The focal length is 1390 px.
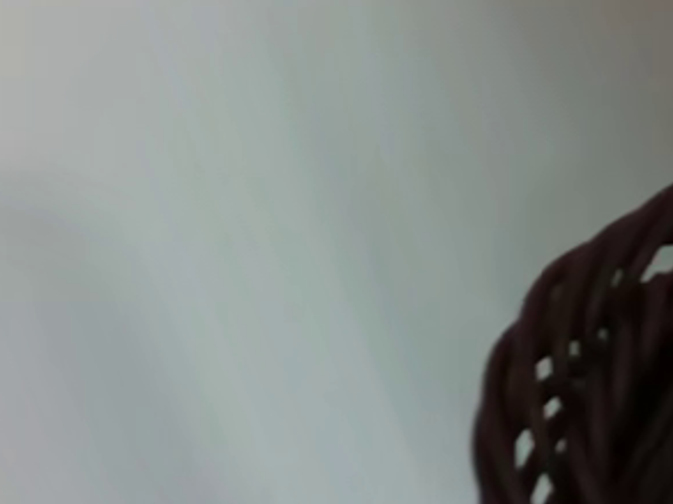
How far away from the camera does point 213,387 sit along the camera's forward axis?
275 millimetres

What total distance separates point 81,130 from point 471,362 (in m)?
0.092

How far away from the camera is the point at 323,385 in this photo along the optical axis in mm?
273

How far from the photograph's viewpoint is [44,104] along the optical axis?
29.0 centimetres

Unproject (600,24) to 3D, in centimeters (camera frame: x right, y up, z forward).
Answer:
(5.4, 4.7, 28.4)

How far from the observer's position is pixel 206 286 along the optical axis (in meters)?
0.279

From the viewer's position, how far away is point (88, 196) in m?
0.285

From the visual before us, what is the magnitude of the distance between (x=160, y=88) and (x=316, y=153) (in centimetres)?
3.5

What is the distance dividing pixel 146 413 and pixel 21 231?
4.5 centimetres

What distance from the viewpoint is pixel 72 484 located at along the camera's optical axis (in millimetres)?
274

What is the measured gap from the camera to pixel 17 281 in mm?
283

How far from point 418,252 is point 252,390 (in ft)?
0.139

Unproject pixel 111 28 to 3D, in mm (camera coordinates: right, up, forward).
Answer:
(-46, 46, 292)

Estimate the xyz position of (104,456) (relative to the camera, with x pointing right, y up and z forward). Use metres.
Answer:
(-0.045, -0.040, 0.274)

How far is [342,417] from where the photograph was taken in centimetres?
27.2

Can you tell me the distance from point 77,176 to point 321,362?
62 millimetres

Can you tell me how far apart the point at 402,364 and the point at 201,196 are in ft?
0.173

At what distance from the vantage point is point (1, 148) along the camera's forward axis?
28.9 centimetres
